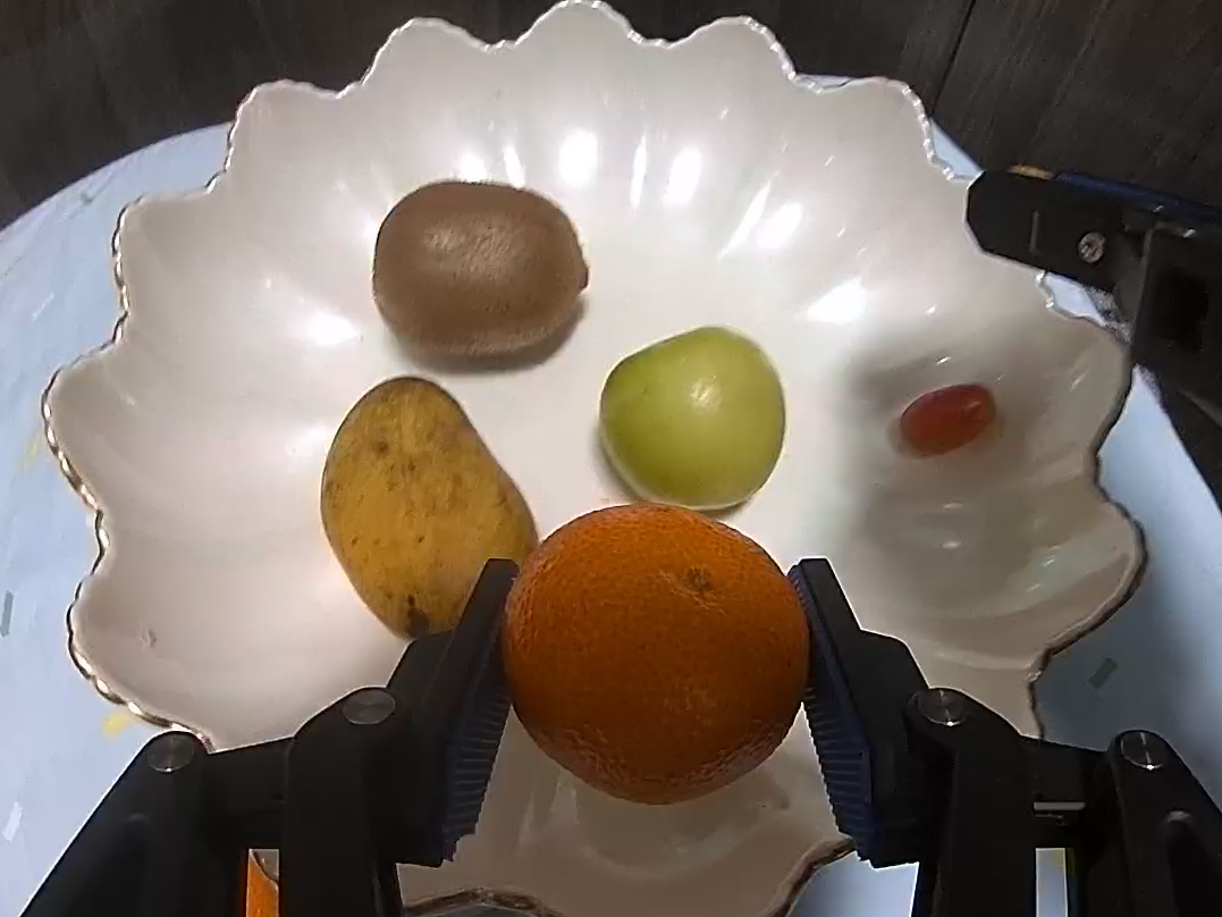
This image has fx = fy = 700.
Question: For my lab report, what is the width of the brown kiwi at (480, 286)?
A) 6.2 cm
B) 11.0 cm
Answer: A)

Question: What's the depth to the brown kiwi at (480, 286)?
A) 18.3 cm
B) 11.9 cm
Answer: A)

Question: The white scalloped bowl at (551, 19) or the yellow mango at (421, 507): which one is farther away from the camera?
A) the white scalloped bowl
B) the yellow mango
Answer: A)

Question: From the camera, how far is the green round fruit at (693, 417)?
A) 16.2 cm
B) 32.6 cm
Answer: A)

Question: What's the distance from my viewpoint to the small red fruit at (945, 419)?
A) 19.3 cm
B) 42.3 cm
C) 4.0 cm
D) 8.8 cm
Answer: A)

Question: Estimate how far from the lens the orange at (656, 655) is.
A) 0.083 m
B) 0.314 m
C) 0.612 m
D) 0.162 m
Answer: A)

